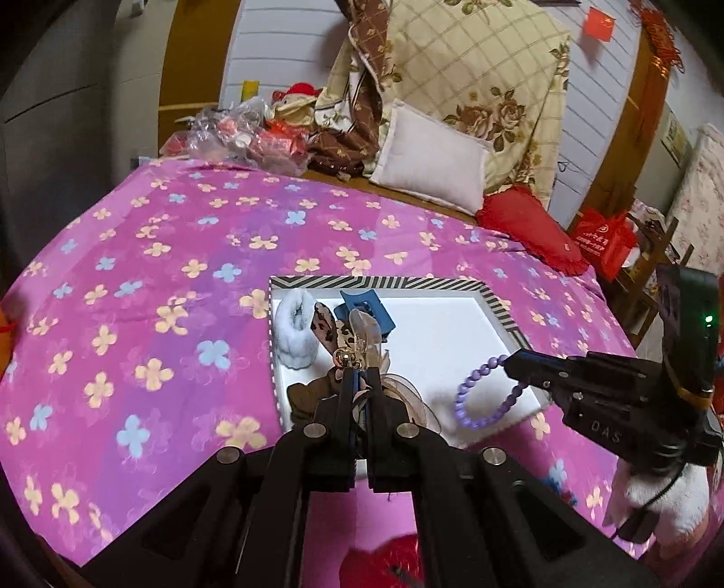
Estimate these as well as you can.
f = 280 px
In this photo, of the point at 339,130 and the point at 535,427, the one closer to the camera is the point at 535,427.
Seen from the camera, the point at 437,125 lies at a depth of 850 mm.
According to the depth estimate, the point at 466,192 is 850 mm from the camera.
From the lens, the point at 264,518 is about 42 mm away.
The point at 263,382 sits 252 mm from the camera.
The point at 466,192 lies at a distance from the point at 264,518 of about 988 mm.
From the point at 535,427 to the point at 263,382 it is 331 mm.
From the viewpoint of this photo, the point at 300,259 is 404 mm away.
